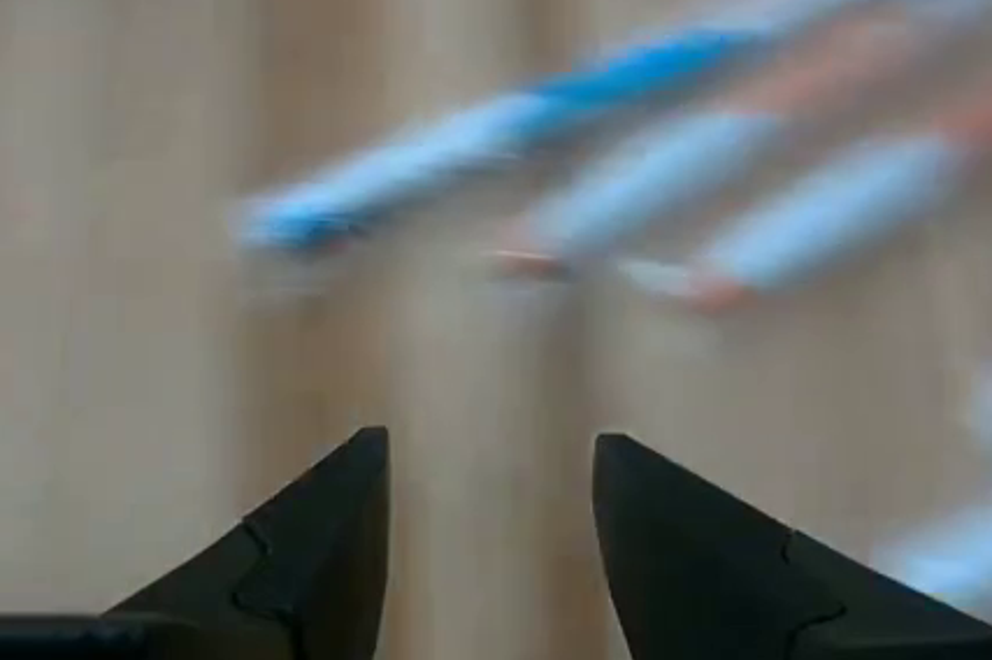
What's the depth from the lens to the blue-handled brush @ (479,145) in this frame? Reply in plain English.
It's 17.7 centimetres away.

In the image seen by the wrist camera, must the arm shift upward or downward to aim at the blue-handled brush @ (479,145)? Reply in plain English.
The gripper should go up.

